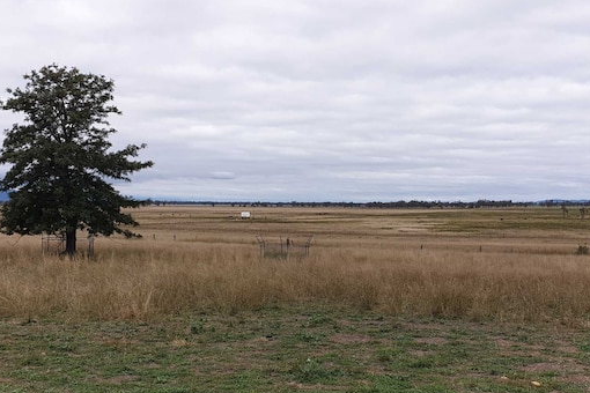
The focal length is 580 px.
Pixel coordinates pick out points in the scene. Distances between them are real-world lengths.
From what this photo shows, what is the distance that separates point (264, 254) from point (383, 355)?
1579 cm

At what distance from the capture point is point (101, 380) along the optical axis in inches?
286

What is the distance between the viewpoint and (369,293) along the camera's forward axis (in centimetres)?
1425

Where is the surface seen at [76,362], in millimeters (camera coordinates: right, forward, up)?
(-3077, 8185, -2361)

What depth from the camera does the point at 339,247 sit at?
36599mm

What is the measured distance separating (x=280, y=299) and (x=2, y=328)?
616 centimetres

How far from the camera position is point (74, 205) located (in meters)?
22.4

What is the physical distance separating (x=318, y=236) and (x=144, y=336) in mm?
49109

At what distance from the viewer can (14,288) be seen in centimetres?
1331

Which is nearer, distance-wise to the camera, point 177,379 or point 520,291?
point 177,379

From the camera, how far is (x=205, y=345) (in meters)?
9.51

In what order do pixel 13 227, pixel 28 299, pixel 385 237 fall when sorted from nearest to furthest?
pixel 28 299
pixel 13 227
pixel 385 237

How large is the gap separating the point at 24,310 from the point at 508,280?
39.4 ft

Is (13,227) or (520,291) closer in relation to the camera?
(520,291)

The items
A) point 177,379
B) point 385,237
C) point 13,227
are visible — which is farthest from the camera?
point 385,237

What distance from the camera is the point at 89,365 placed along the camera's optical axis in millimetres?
8009

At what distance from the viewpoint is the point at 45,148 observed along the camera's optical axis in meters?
22.0

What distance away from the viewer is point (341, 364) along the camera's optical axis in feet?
26.6

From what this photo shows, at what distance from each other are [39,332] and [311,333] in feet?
16.0

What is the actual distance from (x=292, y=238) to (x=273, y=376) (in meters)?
45.9

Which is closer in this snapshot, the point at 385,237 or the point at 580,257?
the point at 580,257

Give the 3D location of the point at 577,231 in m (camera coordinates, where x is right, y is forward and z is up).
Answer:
(35.25, 70.17, -4.44)

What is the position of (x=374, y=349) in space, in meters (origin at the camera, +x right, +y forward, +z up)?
(1.29, 9.15, -2.49)
